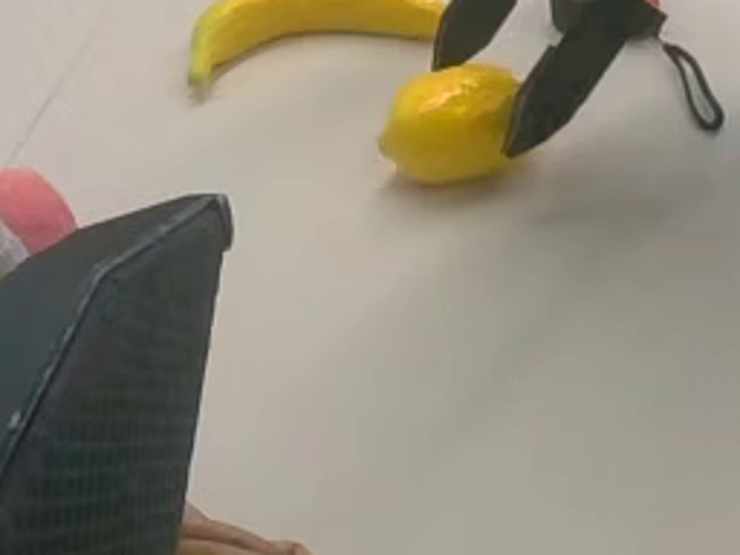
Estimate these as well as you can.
Prompt: Tell me how wide the lemon @ column 446, row 125 is.
(a) 0.02 meters (b) 0.03 meters (c) 0.05 meters
Response: c

Prompt: How far from the camera would you say the lemon @ column 446, row 125 is?
(a) 0.48 meters (b) 0.33 meters
Response: a

